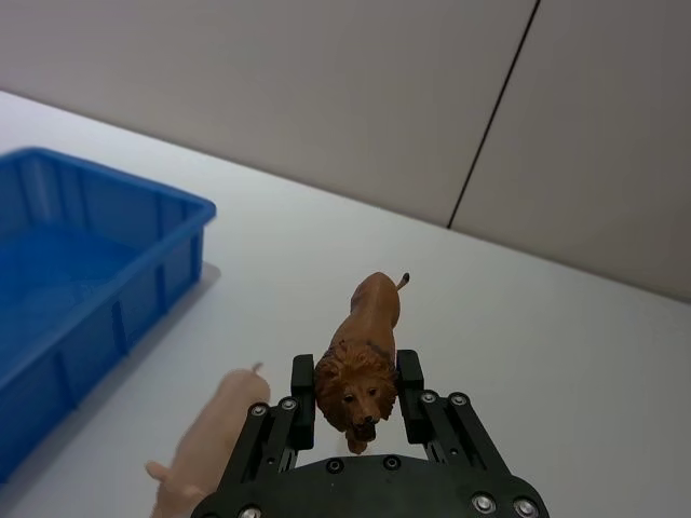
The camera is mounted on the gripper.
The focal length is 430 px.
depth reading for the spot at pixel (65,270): 34.4 cm
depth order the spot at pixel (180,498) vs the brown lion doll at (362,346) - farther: the spot at pixel (180,498)
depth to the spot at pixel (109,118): 60.8 cm
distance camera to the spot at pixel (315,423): 28.5 cm
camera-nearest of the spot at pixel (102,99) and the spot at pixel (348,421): the spot at pixel (348,421)
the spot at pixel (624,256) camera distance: 53.1 cm
